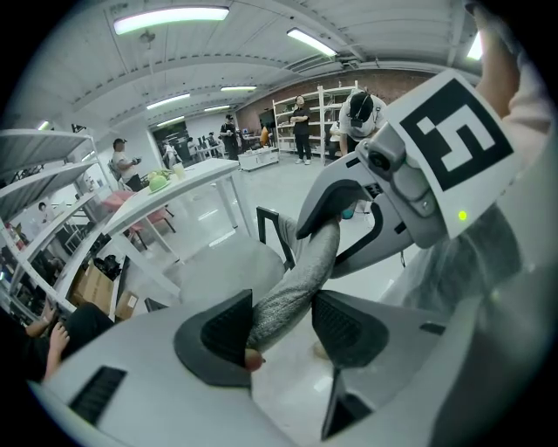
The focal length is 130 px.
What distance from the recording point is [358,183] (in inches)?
4.41

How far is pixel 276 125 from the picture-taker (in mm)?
4141

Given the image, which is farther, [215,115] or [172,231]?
[215,115]

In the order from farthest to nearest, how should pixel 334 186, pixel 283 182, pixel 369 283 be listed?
pixel 283 182 > pixel 369 283 > pixel 334 186

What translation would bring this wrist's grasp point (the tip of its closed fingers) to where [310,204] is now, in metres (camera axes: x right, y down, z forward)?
(0.027, -0.076, 0.037)

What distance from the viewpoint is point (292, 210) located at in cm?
164.6

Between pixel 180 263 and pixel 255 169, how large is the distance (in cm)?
284.1

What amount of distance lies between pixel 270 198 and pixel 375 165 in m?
1.911

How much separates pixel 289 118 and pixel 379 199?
5394mm

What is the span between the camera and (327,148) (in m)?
2.691

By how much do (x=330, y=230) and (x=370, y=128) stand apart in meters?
1.435

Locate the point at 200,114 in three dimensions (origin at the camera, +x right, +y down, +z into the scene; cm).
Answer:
(-362.3, -504.0, 442.3)

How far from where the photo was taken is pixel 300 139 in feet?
9.388

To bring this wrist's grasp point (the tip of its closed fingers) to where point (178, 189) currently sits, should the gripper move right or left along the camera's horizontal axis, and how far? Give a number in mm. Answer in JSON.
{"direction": "left", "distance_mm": 499}

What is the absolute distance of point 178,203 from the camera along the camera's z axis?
7.756 feet

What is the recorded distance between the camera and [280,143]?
4.713 m

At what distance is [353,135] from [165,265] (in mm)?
2335

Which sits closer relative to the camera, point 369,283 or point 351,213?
point 369,283

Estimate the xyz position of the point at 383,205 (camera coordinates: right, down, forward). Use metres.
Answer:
(0.090, -0.017, 0.097)

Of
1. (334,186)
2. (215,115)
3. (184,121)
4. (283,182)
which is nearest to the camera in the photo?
(334,186)

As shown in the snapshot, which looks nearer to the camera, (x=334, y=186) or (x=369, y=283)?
(x=334, y=186)

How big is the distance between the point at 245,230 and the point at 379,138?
1436 millimetres

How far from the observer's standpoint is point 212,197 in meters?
2.297

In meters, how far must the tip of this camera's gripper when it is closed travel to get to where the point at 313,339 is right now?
0.850

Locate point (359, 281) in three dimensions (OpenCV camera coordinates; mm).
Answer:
(613, 439, 878)

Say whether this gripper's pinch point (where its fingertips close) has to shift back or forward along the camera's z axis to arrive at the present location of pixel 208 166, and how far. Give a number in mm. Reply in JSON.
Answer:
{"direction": "forward", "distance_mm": 608}

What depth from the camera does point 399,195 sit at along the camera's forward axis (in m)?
0.084
